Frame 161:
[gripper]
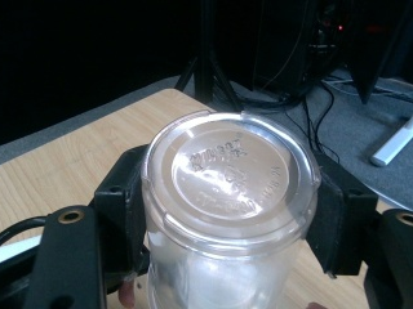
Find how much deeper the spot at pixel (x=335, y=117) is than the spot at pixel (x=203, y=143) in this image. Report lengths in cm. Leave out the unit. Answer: 154
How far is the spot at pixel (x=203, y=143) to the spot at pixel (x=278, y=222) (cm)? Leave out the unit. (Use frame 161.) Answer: 3
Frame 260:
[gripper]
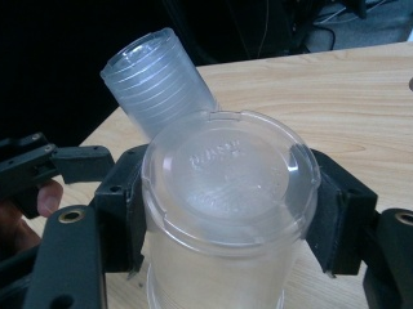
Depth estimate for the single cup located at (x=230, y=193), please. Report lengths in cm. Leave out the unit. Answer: 8
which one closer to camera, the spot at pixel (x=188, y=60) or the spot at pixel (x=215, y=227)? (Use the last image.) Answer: spot at pixel (x=215, y=227)
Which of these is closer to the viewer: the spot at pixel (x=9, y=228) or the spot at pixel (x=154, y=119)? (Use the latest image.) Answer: spot at pixel (x=154, y=119)
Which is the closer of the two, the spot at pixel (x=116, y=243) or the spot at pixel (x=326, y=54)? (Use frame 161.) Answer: spot at pixel (x=116, y=243)
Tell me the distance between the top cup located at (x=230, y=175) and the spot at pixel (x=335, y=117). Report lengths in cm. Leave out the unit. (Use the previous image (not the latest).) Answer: 173
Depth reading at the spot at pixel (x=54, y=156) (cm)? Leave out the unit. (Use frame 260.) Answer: 17
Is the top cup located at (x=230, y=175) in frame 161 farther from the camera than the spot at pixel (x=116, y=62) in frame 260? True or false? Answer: False
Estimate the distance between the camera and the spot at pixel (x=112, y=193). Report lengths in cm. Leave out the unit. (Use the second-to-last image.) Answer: 7
